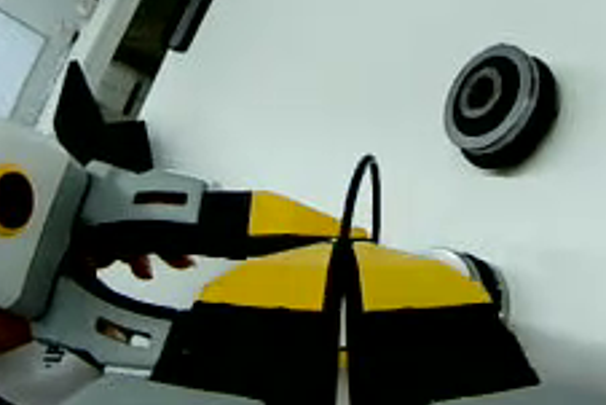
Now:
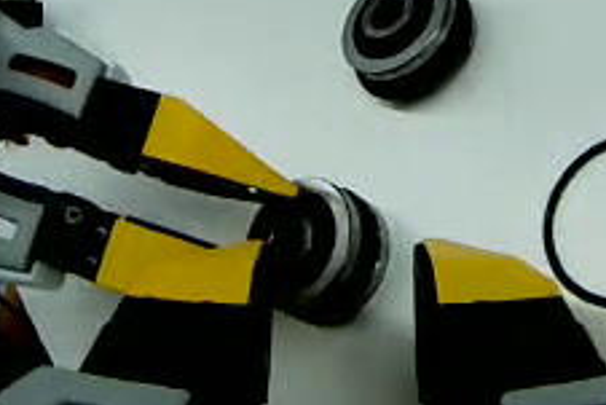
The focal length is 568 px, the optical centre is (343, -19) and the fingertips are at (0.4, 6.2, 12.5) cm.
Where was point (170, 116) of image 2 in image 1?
[266, 206]
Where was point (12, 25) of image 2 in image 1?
[128, 175]
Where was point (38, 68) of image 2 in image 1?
[156, 197]
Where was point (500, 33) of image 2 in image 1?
[582, 93]
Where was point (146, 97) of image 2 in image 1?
[242, 196]
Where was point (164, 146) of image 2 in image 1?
[266, 226]
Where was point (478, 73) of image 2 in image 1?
[569, 133]
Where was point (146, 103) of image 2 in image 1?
[243, 200]
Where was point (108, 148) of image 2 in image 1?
[223, 245]
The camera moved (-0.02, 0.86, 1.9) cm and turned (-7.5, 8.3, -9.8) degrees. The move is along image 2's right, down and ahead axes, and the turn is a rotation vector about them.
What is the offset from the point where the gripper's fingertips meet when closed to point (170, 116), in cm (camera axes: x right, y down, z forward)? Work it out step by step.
In image 1: (266, 206)
Lens distortion: too large to triangulate
Depth ≈ 15.4 cm
Right of the camera ≈ -4.9 cm
Down from the camera ≈ 3.9 cm
From the fingertips = (right, down, depth) - fingertips = (-4.9, 3.9, 15.4) - (0.4, 6.2, 12.5) = (-5.3, -2.3, 2.9) cm
Is that point where the fingertips would close? no
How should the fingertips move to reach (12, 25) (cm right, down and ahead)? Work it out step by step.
In image 1: (128, 175)
Lens distortion: too large to triangulate
Depth ≈ 16.5 cm
Right of the camera ≈ -11.0 cm
Down from the camera ≈ 1.5 cm
From the fingertips = (right, down, depth) - fingertips = (-11.0, 1.5, 16.5) - (0.4, 6.2, 12.5) = (-11.4, -4.7, 4.0) cm
Is that point where the fingertips would close? no
